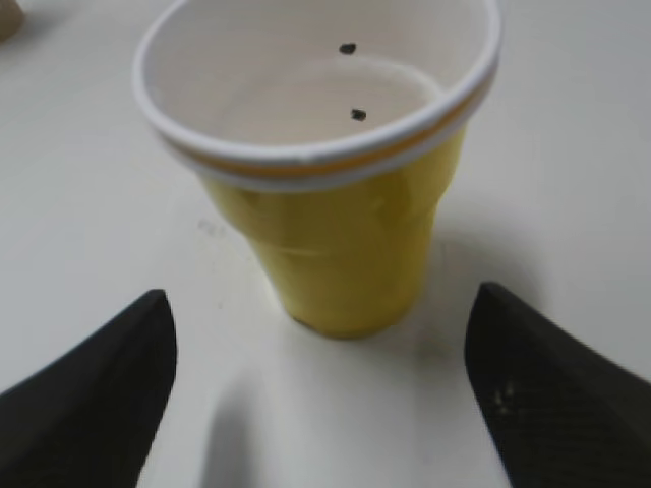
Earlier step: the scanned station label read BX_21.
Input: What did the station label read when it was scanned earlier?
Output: BX_21
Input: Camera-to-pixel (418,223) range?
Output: roughly 10.8 centimeters
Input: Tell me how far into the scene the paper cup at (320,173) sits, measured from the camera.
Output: roughly 7.9 centimeters
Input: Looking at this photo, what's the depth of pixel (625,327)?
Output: roughly 13.6 centimeters
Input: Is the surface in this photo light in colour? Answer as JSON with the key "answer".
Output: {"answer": "yes"}
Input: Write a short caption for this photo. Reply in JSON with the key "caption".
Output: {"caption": "A yellow cup between two dark gripper fingers"}
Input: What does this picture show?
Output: A yellow cup with a white inside stands on a pale surface, with a dark gripper finger on either side in the foreground.
